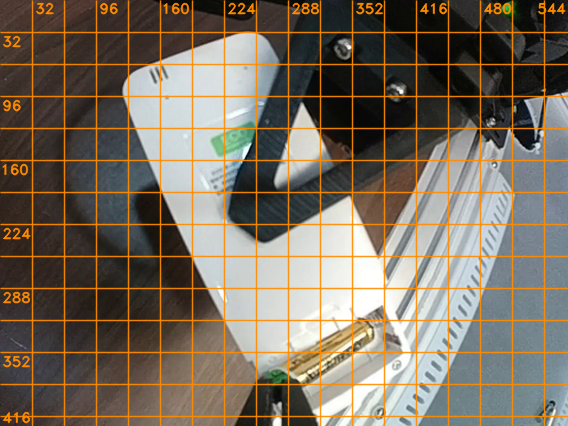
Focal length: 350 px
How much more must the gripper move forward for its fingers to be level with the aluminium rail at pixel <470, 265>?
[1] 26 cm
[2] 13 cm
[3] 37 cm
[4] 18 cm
4

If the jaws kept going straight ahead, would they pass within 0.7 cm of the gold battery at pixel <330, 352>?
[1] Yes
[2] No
2

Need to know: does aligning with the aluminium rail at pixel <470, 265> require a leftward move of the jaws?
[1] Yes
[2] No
2

